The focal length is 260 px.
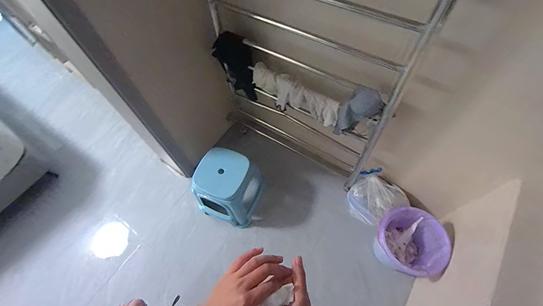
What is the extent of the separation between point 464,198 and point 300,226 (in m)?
0.773

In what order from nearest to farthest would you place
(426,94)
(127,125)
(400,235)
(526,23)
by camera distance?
(526,23) → (426,94) → (400,235) → (127,125)

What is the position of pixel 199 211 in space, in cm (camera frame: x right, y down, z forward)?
(-39.8, 32.6, 142.6)

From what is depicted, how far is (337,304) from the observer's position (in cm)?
123.5

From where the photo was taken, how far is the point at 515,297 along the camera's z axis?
0.810 m

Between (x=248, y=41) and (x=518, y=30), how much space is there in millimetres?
880

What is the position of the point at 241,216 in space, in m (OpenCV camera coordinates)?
(-0.151, 0.322, 1.306)

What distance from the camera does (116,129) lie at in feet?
5.878

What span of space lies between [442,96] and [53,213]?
201.4cm

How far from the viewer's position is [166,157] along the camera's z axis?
1621 mm

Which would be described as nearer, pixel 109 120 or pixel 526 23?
pixel 526 23

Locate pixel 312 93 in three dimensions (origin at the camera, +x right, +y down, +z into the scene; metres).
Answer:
(0.167, -0.239, 1.035)

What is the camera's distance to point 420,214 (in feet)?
3.712

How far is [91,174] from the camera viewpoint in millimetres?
1572

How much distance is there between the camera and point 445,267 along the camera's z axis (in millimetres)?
1005

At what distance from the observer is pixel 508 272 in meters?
0.848

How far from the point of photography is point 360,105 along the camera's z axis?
2.956 ft

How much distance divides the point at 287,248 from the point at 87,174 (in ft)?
4.214

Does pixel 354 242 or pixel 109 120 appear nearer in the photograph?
pixel 354 242

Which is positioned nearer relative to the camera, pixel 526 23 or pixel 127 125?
pixel 526 23

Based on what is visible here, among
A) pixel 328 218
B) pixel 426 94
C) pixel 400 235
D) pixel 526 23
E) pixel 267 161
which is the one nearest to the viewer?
pixel 526 23

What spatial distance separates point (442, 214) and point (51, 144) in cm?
231.6

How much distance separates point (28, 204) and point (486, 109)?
2216 mm
